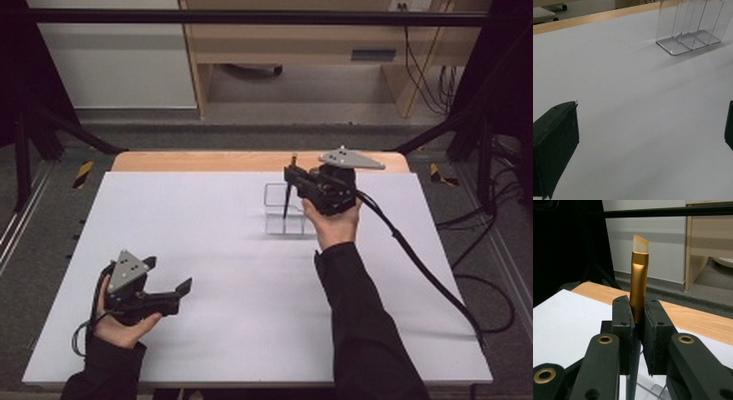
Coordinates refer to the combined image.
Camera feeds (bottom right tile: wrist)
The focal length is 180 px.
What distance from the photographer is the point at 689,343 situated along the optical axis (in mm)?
69

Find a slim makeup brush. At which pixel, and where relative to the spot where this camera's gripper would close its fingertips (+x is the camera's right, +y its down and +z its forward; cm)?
[639, 278], offset (0.3, -1.9, -1.9)

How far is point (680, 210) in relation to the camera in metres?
0.871

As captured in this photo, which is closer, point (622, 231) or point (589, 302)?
point (589, 302)

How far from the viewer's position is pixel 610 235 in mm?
1545

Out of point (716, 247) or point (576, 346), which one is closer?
point (576, 346)

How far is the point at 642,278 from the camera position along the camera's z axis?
3.72 inches

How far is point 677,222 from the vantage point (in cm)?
123.7

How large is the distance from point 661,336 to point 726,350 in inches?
11.77

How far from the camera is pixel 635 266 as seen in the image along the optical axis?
0.093 meters

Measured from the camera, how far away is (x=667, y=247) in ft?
4.500

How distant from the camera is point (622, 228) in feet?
4.760

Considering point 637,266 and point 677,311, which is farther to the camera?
point 677,311

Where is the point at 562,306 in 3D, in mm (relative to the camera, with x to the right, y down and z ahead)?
(-200, 18, 498)

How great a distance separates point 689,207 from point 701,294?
775 millimetres

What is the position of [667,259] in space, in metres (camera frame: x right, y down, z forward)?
(0.264, -0.312, 1.425)

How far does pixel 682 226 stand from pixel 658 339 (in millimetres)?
1303

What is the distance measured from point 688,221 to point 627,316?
4.215 ft
